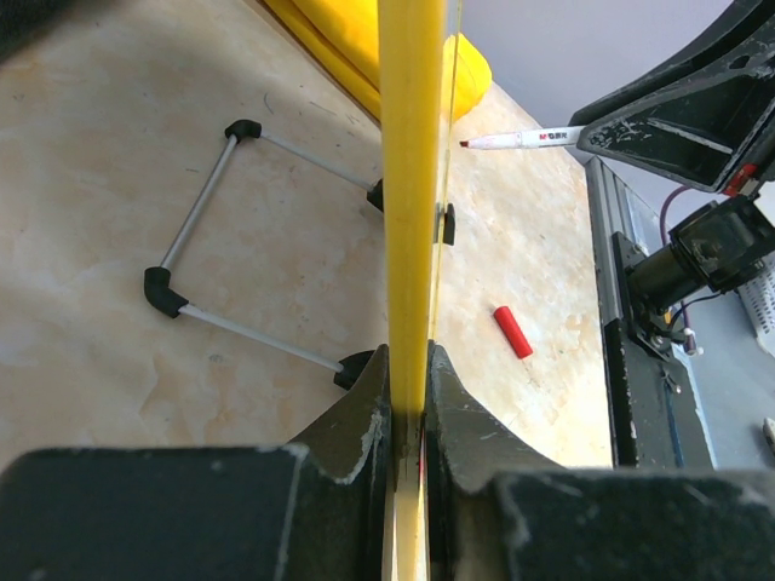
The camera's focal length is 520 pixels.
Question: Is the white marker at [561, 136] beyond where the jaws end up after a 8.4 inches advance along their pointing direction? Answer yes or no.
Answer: no

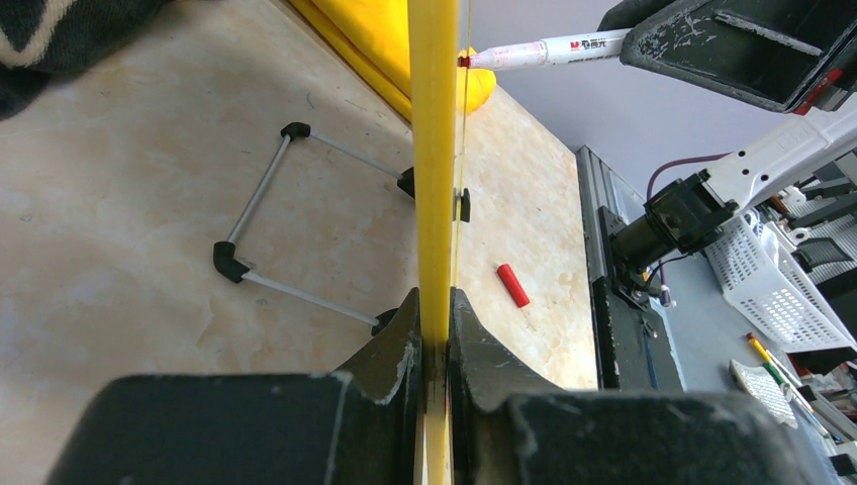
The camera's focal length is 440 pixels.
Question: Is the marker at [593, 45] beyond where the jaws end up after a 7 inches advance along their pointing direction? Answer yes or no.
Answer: no

